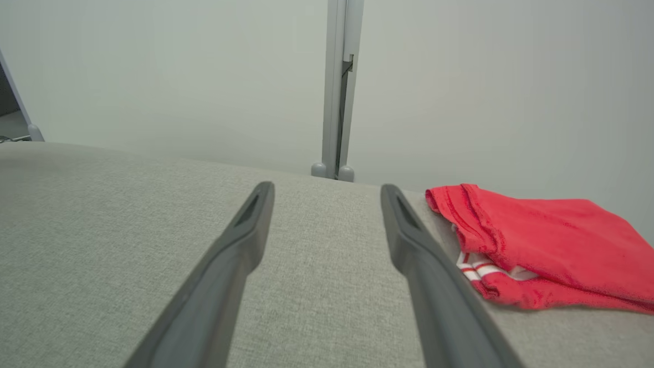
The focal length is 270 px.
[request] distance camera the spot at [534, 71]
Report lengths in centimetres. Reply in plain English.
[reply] The distance between the lens and the spot at [534, 71] is 48.4 centimetres.
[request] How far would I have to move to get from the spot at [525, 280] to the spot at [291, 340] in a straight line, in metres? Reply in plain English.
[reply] The distance of the spot at [525, 280] from the spot at [291, 340] is about 0.199 metres.
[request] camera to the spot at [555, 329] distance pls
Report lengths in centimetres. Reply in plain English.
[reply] From the lens, the spot at [555, 329] is about 20.0 centimetres away.
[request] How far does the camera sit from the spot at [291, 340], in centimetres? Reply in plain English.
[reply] The spot at [291, 340] sits 18.2 centimetres from the camera.
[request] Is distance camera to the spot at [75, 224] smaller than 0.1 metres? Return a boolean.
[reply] false
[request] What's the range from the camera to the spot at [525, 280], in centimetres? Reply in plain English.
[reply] The distance between the lens and the spot at [525, 280] is 22.5 centimetres.
